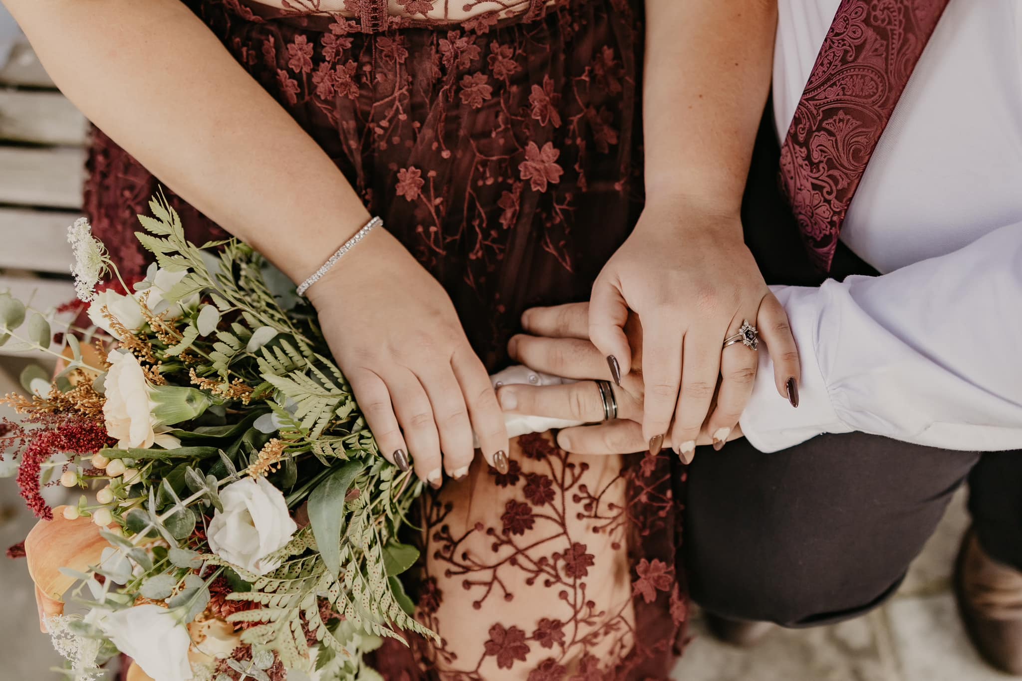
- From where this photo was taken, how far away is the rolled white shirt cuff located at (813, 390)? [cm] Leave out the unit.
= 55.8
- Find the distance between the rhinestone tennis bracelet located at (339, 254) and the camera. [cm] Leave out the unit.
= 58.8
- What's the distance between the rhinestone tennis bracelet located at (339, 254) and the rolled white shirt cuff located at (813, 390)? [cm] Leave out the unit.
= 32.2
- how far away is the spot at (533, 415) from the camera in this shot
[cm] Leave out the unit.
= 60.7
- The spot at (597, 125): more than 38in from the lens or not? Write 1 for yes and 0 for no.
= 0
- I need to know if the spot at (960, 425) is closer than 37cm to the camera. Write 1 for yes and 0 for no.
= 0
